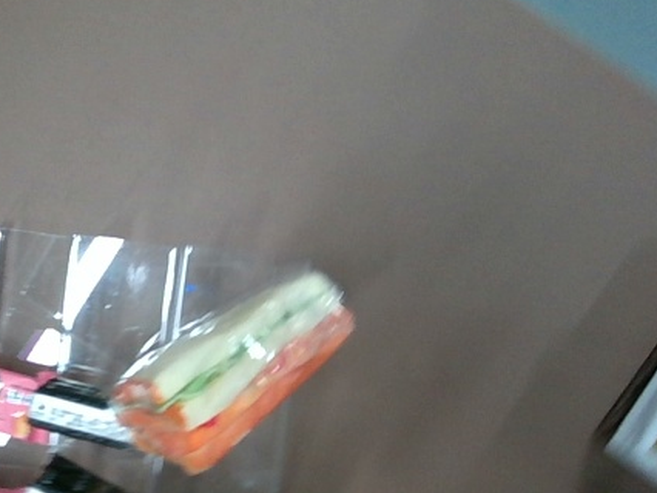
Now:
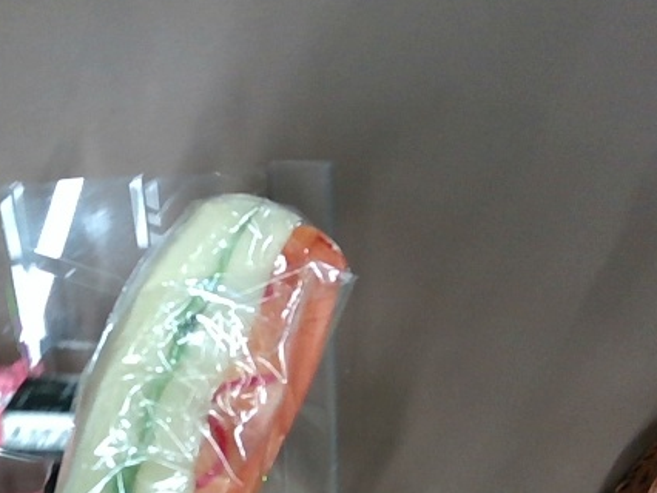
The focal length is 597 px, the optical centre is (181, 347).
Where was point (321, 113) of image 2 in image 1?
[319, 236]
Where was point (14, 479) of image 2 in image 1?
[5, 478]
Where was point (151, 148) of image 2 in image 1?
[186, 234]
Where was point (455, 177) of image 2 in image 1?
[412, 306]
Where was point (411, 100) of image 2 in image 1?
[387, 242]
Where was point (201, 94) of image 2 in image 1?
[232, 203]
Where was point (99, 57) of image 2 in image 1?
[162, 161]
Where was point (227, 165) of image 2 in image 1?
[240, 259]
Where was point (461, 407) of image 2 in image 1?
out of view
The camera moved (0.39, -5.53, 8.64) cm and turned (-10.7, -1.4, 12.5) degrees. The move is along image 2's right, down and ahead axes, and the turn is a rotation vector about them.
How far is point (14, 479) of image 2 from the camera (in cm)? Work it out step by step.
Same point in image 1: (5, 478)
Lens distortion: small
Corrected for the turn = (5, 478) rotated by (10.7, 1.4, -12.5) degrees = (45, 397)
Parallax in y = 397 - 479 = -82 px
Pixels from centre = 397 - 347 = 50 px
Depth = (focal length * move down - pixels from centre * move ahead) / parallax = (597 * (-5.53) - 50 * 8.64) / (-82) = (-3301.41 - 432) / (-82) = -3733.41 / (-82) = 45.5 cm
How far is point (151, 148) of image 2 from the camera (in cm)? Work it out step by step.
Same point in image 1: (186, 234)
Lens distortion: small
Corrected for the turn = (186, 234) rotated by (10.7, 1.4, -12.5) degrees = (163, 114)
Parallax in y = 114 - 148 = -34 px
Pixels from centre = 114 - 347 = -233 px
Depth = (focal length * move down - pixels from centre * move ahead) / parallax = (597 * (-5.53) - (-233) * 8.64) / (-34) = (-3301.41 - (-2013.12)) / (-34) = -1288.29 / (-34) = 37.9 cm
